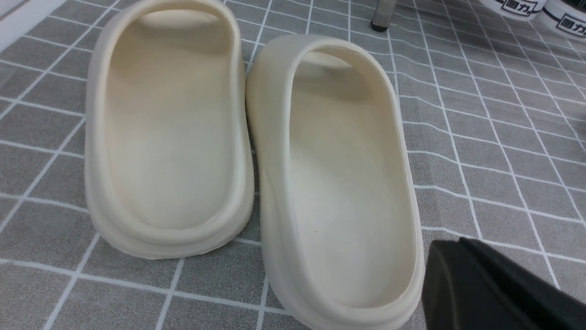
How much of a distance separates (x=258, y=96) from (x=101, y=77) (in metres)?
0.095

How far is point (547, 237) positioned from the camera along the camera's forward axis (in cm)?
30.6

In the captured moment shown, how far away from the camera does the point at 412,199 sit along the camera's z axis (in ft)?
0.835

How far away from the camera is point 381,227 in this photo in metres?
0.252

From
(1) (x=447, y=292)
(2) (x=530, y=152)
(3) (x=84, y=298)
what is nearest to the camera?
(1) (x=447, y=292)

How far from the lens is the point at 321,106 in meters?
0.310

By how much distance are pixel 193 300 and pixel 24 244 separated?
0.092m

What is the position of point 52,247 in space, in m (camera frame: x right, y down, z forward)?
(-0.127, 0.040, 0.217)

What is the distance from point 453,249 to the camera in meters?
0.108

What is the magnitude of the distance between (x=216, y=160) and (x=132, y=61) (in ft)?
0.330

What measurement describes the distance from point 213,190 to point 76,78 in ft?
0.532

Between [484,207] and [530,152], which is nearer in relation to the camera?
[484,207]

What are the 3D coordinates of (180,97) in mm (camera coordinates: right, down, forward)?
(-82, -51, 294)

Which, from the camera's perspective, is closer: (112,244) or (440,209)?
(112,244)

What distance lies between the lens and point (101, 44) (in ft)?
0.846

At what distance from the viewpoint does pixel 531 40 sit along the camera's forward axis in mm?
594

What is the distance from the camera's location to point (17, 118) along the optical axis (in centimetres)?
27.5

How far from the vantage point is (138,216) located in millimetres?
215

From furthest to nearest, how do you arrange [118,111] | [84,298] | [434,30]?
[434,30] → [118,111] → [84,298]

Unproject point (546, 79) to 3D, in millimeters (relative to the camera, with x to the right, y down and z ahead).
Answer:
(305, -110, 506)

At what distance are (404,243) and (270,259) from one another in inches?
3.09

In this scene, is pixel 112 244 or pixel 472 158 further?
pixel 472 158

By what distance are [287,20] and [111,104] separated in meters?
0.269
